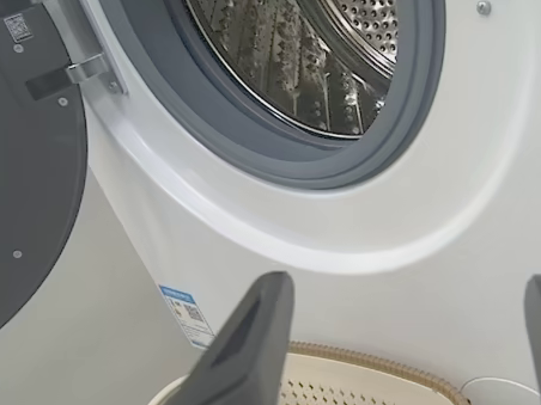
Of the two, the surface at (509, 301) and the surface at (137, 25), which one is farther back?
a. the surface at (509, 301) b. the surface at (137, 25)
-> b
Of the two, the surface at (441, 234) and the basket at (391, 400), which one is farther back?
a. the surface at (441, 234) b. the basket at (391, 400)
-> b
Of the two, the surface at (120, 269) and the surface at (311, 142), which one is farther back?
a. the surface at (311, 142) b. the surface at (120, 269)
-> b
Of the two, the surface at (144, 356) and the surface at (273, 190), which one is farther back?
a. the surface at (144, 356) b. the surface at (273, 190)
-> a
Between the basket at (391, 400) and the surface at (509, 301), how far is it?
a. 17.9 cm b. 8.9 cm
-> a
